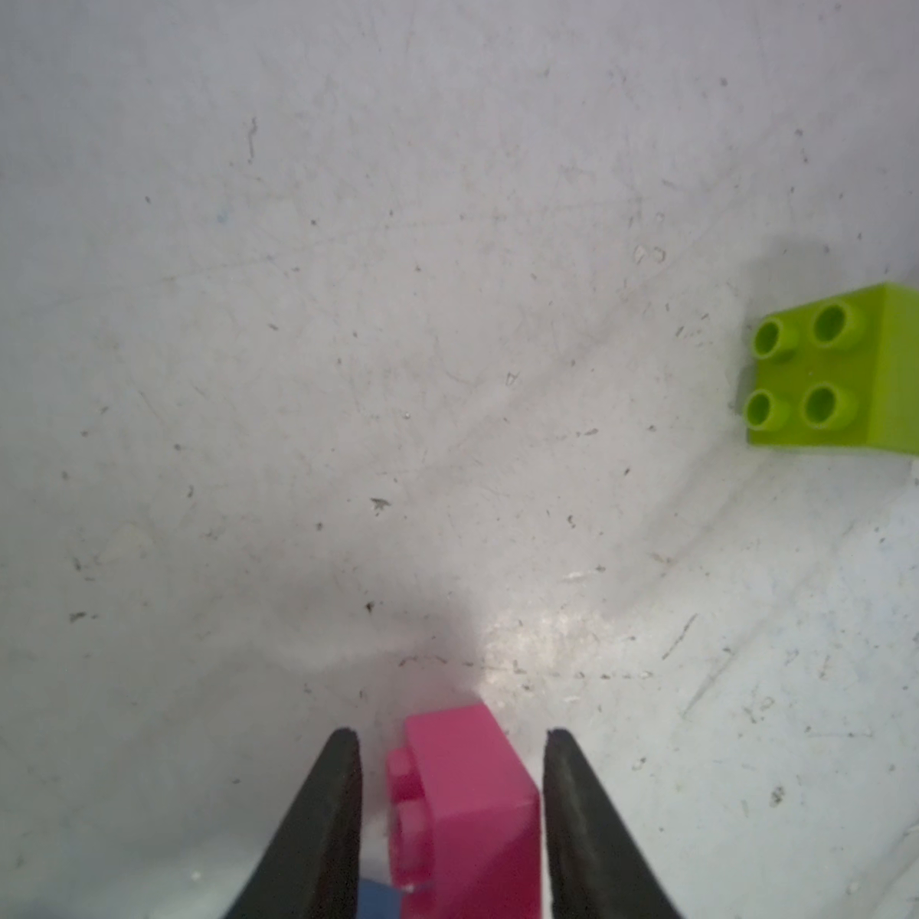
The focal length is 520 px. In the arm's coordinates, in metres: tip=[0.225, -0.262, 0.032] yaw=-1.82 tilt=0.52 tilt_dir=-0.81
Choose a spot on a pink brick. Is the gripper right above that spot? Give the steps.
Pink brick: at (466, 795)
Spot straight below the gripper: (451, 753)
Error right in the image ≈ 0.001 m
Error up in the image ≈ -0.004 m
Image right, in the arm's axes = (cos(yaw), sin(yaw)) = (cos(-1.82), sin(-1.82)) = (-0.247, -0.969)
Image up, in the arm's axes = (-sin(yaw), cos(yaw)) = (0.969, -0.247)
Move = error right × image right + error up × image up = 0.001 × (-0.247, -0.969) + (-0.004) × (0.969, -0.247) = (-0.004, 0.000) m
Goal = tip + move = (0.225, -0.262) + (-0.004, 0.000) = (0.221, -0.262) m
Length of the move = √((-0.004)² + 0.000²) = 0.004 m
Lined up (within 0.02 m)? 0.004 < 0.02, so yes
